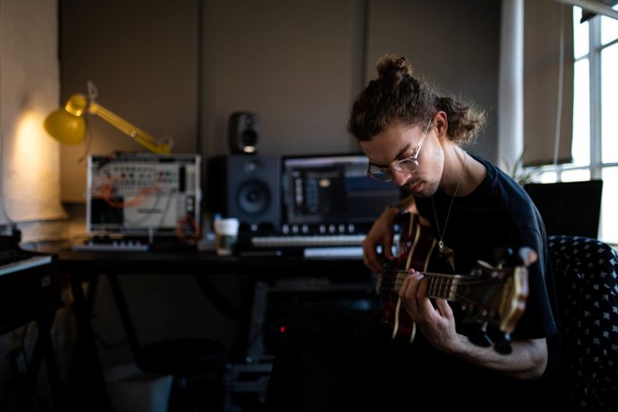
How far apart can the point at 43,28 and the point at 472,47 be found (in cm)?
234

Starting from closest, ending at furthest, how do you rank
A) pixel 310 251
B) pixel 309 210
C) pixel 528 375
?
pixel 528 375
pixel 310 251
pixel 309 210

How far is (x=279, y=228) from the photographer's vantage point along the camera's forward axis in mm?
2563

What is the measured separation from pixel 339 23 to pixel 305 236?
51.5 inches

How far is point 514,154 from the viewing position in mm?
2626

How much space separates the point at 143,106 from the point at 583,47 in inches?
88.6

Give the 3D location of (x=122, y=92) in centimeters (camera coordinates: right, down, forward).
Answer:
(-105, -64, 282)

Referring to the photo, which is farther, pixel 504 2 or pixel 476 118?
pixel 504 2

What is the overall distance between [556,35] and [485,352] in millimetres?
1795

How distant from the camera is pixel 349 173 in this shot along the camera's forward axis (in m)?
2.56

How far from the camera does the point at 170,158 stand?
8.16ft

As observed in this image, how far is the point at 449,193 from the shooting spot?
134cm

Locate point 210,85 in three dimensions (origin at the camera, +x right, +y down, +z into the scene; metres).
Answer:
(-0.56, -0.69, 2.85)

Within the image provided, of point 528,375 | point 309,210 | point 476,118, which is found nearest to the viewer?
point 528,375

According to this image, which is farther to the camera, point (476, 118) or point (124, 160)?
point (124, 160)

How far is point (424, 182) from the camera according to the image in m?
1.26

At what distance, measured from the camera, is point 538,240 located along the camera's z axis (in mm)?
1061

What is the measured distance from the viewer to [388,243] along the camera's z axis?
178 cm

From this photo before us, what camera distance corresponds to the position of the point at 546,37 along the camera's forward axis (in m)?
2.35

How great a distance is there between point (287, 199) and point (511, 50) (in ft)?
4.87

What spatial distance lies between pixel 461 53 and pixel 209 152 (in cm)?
156

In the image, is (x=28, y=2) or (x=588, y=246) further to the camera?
(x=28, y=2)

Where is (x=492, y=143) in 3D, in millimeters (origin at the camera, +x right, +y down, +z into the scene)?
(1036, -351, 2791)
